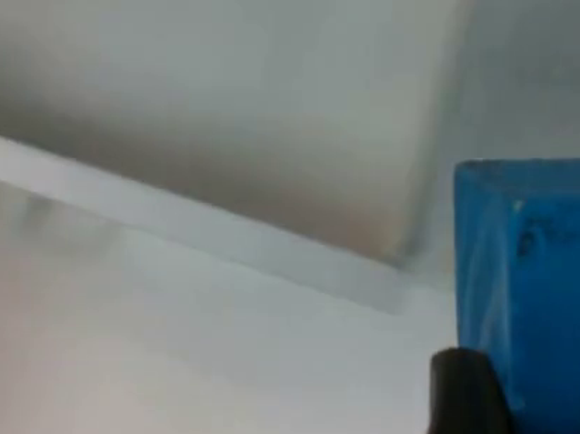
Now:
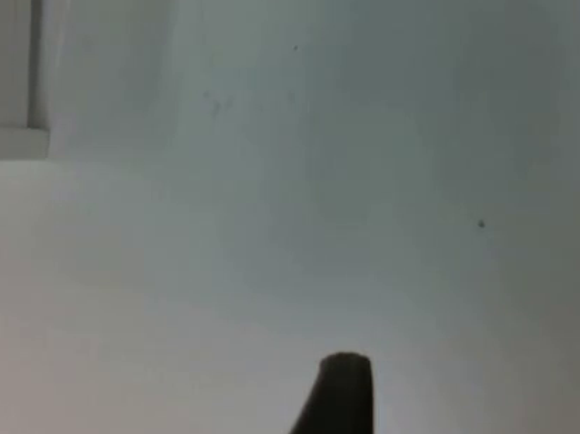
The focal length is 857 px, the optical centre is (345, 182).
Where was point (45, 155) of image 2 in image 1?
[384, 262]
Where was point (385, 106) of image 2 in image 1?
out of view
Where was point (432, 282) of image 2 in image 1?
out of view
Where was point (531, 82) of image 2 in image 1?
out of view
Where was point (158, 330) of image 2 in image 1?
out of view
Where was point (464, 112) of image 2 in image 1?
out of view
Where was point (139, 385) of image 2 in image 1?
out of view
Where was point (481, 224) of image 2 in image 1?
out of view
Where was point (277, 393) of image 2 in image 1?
out of view
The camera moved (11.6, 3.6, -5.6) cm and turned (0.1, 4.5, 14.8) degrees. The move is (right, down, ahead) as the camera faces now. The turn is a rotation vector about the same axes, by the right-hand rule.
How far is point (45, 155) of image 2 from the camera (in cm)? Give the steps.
Match in image 1: (384, 262)
Lens distortion: small
Corrected for the turn = (384, 262) rotated by (-0.1, -4.5, -14.8) degrees = (337, 259)
Disparity in x = 337 - 45 = 292 px
Pixels from centre = 337 - 345 = -8 px
Depth = (focal length * move right - pixels from centre * move ahead) / disparity = (857 * 11.6 - (-8) * (-5.6)) / 292 = (9941.2 - 44.8) / 292 = 9896.4 / 292 = 33.9 cm
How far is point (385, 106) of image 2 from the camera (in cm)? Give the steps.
Match in image 1: out of view, so can't triangulate
Depth by eye ≈ 33.8 cm
